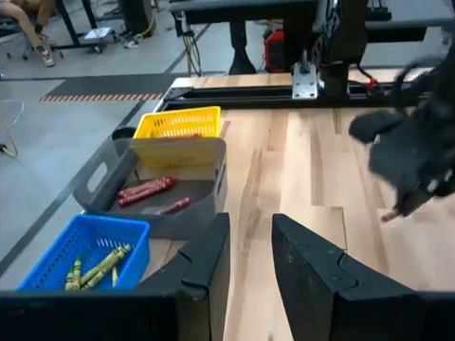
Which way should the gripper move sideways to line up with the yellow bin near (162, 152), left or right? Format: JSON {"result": "left"}
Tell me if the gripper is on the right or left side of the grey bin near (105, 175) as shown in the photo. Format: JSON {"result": "right"}
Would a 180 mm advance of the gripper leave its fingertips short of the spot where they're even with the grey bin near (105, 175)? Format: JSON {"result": true}
